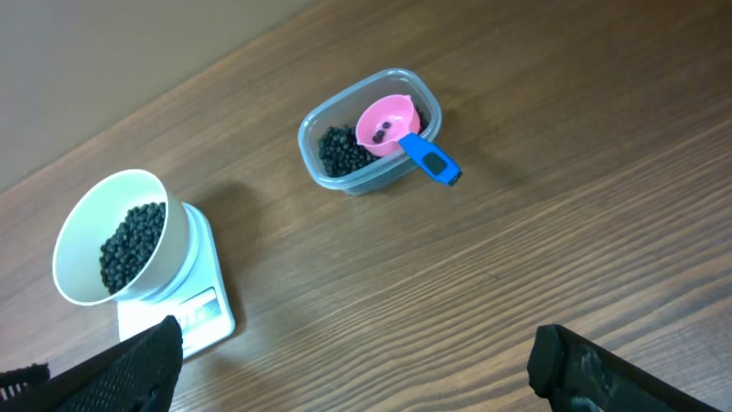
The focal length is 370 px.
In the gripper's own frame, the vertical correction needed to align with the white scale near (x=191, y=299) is 0.227 m down.
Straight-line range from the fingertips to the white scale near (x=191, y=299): 0.431 m.
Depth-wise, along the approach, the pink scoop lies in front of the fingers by 0.386 m.
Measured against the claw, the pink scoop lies right.
